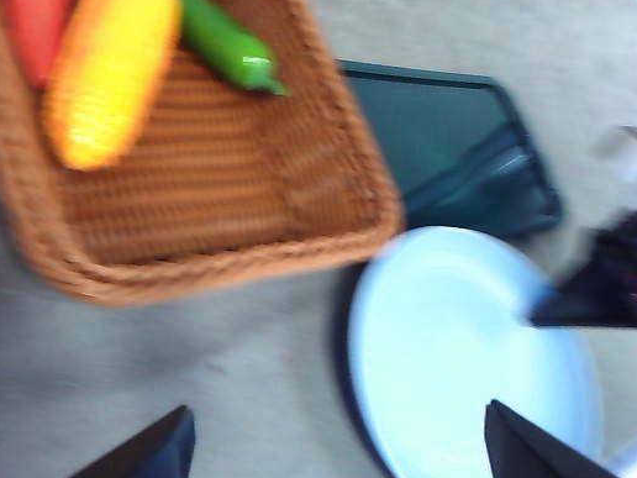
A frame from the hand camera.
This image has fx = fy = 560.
Q1. Which half of the photo could be discarded by mistake without losing the corn, right or left?
A1. right

Q2. If the gripper needs to reach the carrot, does it go left or right from the camera's viewpoint?
A2. left

